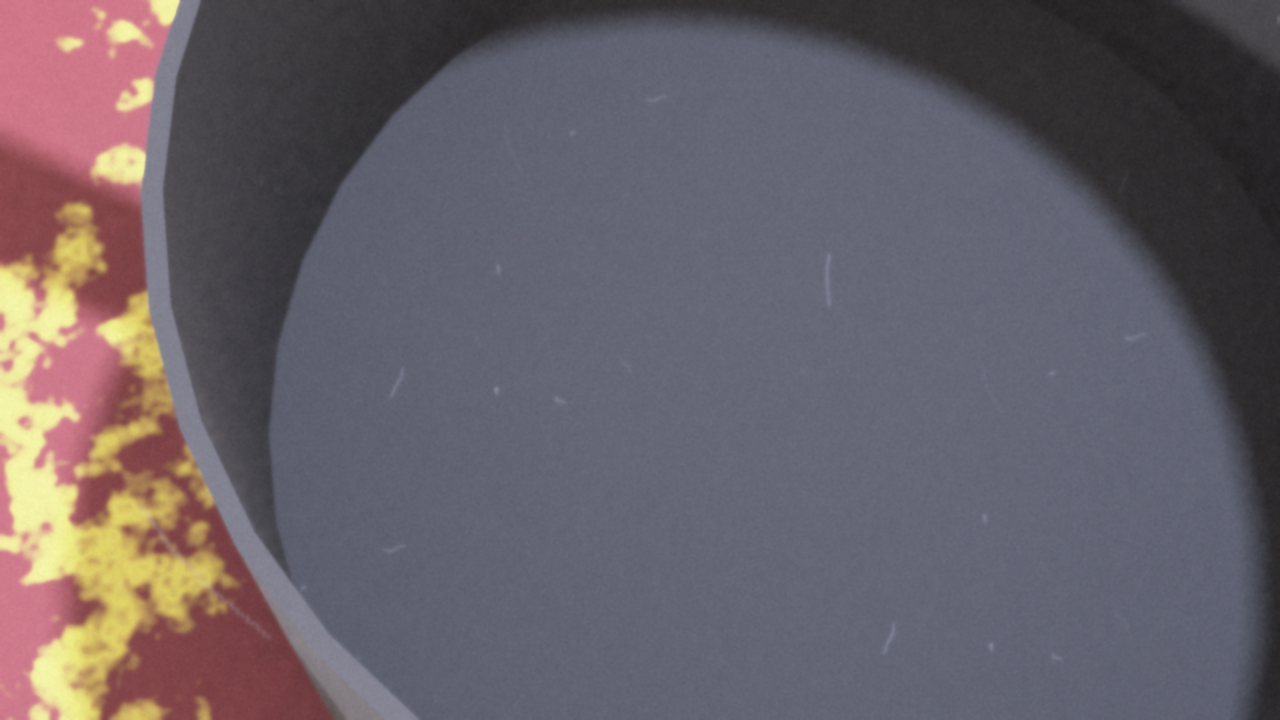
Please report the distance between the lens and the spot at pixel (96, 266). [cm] Approximately 48.1 cm
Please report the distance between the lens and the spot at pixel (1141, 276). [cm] Approximately 48.2 cm
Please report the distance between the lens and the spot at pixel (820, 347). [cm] Approximately 47.6 cm
